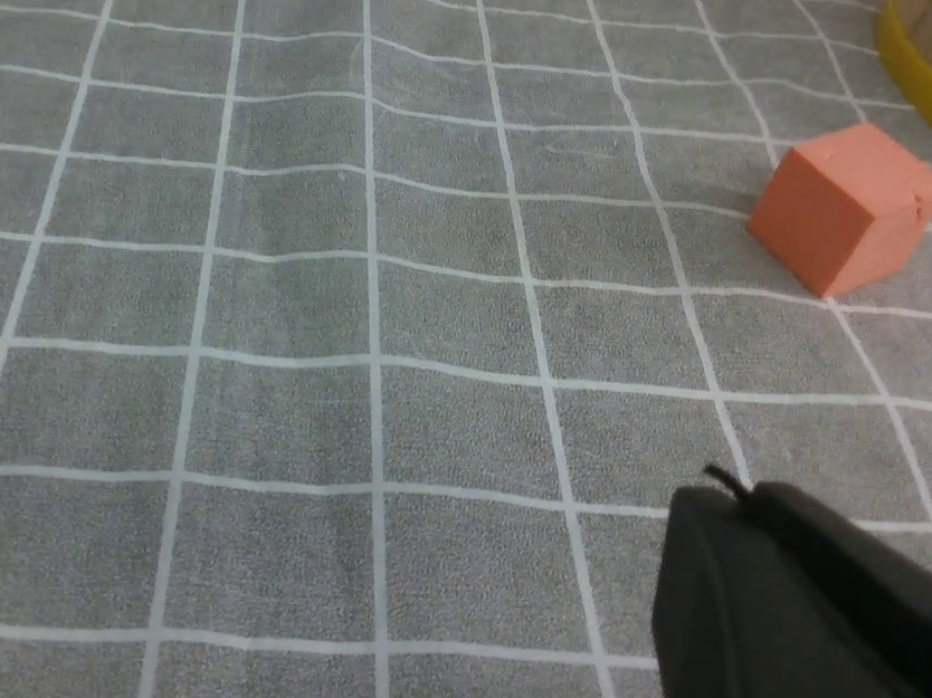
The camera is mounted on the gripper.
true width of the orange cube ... 5.2 cm
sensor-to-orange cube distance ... 29.9 cm
